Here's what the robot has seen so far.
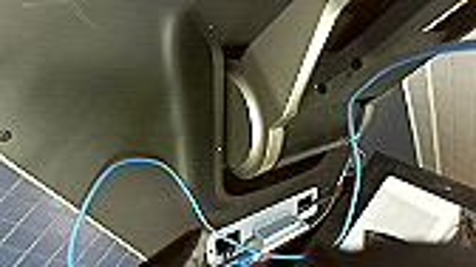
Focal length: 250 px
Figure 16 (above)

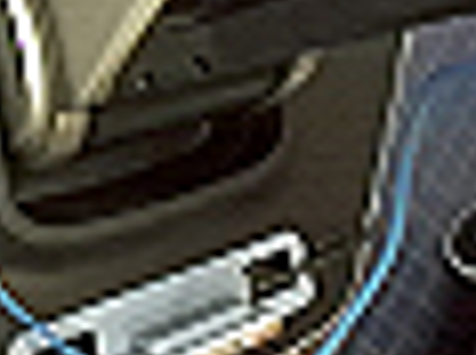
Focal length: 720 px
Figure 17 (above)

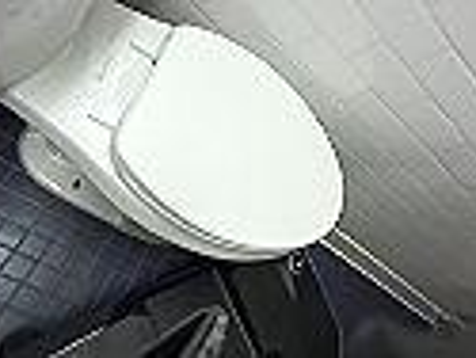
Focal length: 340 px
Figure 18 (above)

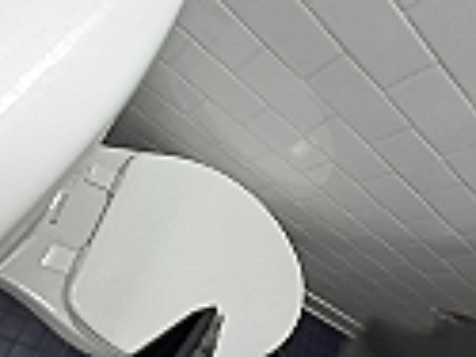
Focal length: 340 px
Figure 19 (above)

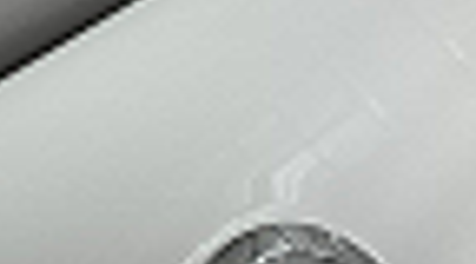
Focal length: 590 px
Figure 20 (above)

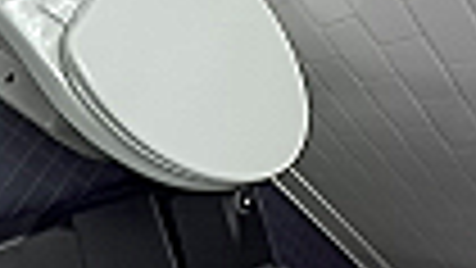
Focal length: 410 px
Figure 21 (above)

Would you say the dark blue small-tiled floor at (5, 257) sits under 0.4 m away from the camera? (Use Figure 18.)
no

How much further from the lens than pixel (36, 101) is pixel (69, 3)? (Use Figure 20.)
about 0.022 m

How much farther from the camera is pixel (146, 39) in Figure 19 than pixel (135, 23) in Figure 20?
0.065 m

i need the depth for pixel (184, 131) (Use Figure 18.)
about 0.523 m

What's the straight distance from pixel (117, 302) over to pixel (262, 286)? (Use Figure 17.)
about 0.112 m

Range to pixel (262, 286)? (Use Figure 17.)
about 0.508 m

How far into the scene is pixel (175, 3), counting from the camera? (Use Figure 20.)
about 0.159 m

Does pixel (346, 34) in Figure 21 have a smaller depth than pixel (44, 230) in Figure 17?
no

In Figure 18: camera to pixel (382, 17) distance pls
about 0.537 m

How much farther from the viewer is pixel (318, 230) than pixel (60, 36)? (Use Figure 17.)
about 0.224 m

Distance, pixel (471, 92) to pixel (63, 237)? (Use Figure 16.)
about 1.558 m

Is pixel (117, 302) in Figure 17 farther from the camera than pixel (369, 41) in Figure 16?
yes

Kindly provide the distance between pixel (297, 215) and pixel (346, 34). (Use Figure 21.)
about 0.827 m

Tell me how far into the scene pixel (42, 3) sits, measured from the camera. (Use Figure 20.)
about 0.142 m

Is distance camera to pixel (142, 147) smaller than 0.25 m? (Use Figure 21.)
no

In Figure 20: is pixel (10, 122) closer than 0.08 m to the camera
no

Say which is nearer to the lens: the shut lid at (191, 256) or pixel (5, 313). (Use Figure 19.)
the shut lid at (191, 256)

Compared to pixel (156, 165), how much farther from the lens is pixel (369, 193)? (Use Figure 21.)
about 0.639 m

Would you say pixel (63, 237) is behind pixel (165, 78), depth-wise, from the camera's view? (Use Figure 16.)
yes

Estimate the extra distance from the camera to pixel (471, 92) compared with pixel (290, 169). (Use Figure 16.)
about 0.696 m

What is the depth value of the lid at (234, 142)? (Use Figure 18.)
about 0.570 m

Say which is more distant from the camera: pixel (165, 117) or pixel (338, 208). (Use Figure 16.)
pixel (338, 208)

